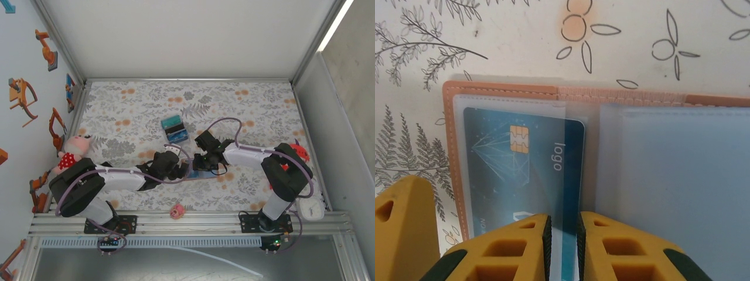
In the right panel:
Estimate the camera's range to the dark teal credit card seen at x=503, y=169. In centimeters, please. Around 10.2 centimeters.
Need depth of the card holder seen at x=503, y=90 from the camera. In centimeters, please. Around 9.9 centimeters.
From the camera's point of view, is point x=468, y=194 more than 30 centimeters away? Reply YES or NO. NO.
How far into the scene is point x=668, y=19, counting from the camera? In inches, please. Around 2.8 inches.
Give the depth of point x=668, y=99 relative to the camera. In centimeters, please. Around 7.5 centimeters.
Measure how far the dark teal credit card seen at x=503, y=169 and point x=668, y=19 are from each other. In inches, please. Around 3.3 inches.
